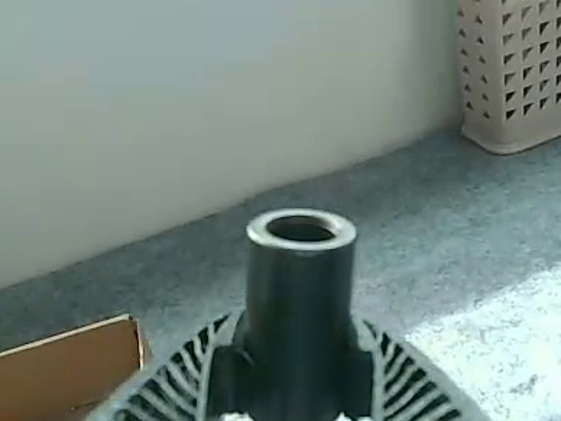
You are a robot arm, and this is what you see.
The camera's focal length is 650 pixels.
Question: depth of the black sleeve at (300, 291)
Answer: 10.1 centimeters

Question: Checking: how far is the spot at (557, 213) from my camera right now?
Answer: 44.7 centimeters

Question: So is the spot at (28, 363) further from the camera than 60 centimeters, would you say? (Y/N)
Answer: N

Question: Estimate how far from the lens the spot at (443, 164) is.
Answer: 53.8 centimeters

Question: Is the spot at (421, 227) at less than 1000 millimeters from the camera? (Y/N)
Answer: Y

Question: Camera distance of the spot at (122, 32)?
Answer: 46.5 centimeters

